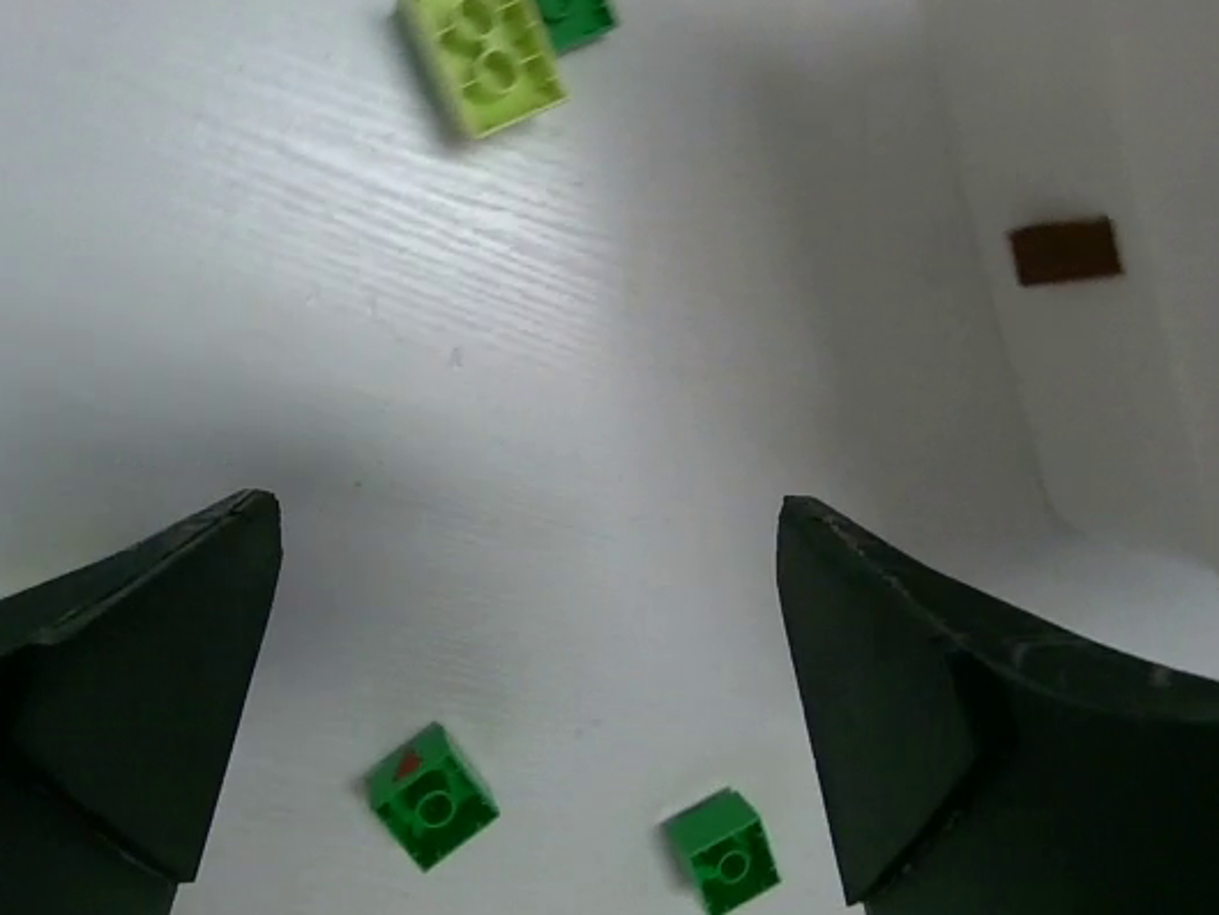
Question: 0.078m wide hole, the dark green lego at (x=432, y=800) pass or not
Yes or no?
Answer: yes

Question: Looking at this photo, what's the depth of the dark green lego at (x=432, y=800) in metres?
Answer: Maybe 0.304m.

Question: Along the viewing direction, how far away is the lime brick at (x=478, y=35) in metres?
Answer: Around 0.264m.

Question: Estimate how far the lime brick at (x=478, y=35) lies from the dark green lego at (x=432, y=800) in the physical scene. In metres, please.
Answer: I get 0.245m.

